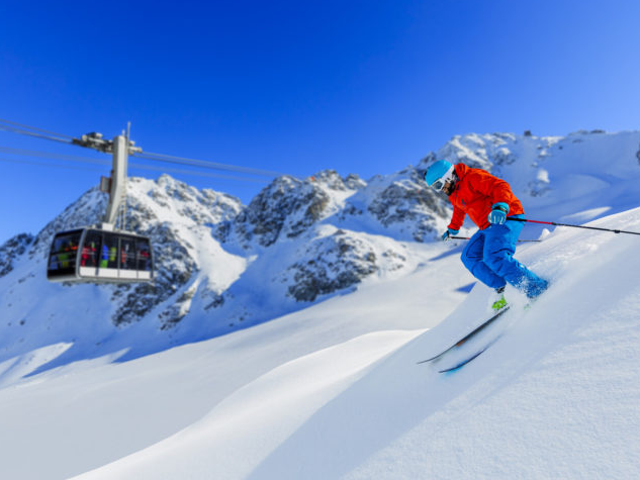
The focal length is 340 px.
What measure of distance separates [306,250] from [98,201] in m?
57.0

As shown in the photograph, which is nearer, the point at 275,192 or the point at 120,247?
the point at 120,247

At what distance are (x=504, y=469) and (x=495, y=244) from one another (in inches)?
83.1

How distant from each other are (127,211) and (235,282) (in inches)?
1238

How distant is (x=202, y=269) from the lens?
155 ft

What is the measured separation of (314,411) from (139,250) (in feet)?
42.1

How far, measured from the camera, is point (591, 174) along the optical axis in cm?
5199

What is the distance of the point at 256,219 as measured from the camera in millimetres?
57777

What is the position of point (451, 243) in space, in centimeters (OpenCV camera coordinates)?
(1671, 38, 4279)

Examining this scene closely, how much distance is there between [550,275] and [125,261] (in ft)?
45.9

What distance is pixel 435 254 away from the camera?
40.1m

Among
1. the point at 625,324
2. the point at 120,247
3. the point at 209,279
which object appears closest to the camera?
the point at 625,324

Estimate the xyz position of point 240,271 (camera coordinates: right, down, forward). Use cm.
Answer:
(-1084, 426, 4642)

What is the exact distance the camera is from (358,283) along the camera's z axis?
1428 inches

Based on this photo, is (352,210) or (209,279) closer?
(209,279)

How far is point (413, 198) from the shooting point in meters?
49.5

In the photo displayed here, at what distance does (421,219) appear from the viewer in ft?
153

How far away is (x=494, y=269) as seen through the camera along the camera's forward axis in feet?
10.5

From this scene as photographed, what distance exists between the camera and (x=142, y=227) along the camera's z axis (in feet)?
198

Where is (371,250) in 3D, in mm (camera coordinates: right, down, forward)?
(6025, 1169, 39393)

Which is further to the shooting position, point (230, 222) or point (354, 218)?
point (230, 222)

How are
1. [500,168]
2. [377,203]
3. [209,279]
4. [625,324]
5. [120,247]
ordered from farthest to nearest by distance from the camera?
1. [500,168]
2. [377,203]
3. [209,279]
4. [120,247]
5. [625,324]

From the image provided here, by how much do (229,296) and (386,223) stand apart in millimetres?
23453
